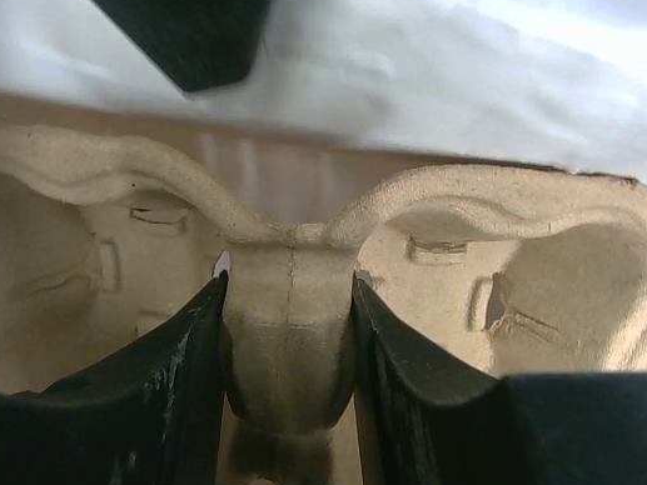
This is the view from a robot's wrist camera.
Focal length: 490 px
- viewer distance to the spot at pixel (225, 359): 0.119 metres
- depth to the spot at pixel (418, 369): 0.080 metres
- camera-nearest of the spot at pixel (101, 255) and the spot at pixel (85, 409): The spot at pixel (85, 409)
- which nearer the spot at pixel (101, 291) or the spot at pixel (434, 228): The spot at pixel (434, 228)
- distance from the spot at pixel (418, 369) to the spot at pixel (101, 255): 0.121 metres
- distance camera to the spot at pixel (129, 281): 0.164 metres
